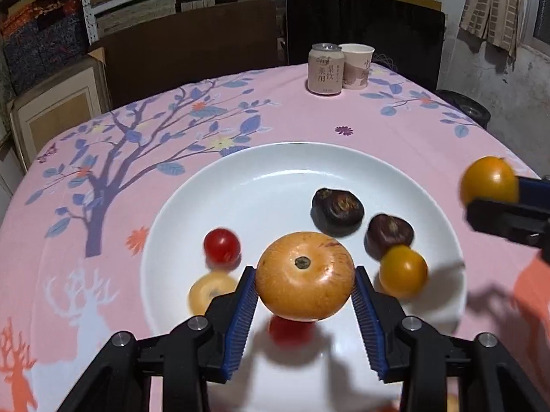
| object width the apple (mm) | 42 |
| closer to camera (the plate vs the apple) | apple |
